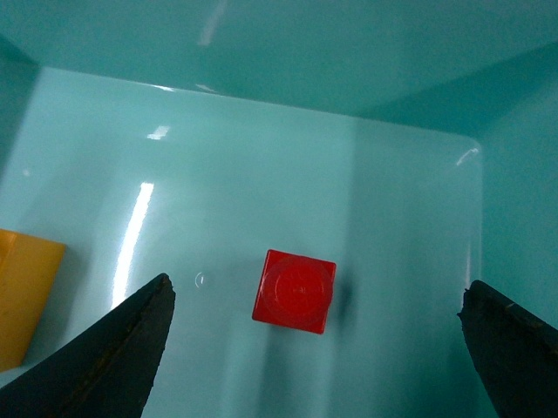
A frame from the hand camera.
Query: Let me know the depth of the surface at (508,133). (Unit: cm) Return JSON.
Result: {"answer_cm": 17.3}
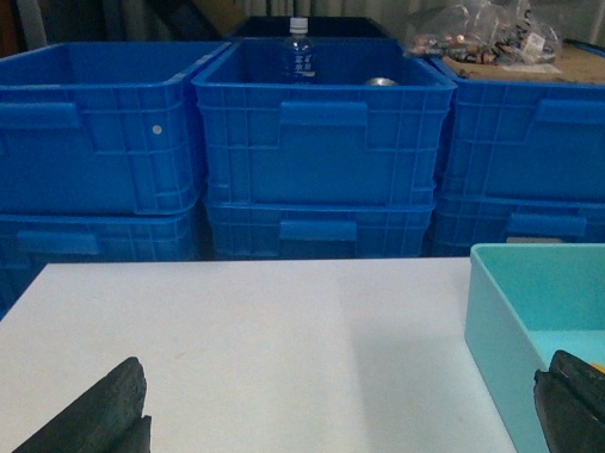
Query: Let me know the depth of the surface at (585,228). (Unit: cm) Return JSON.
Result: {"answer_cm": 66.6}
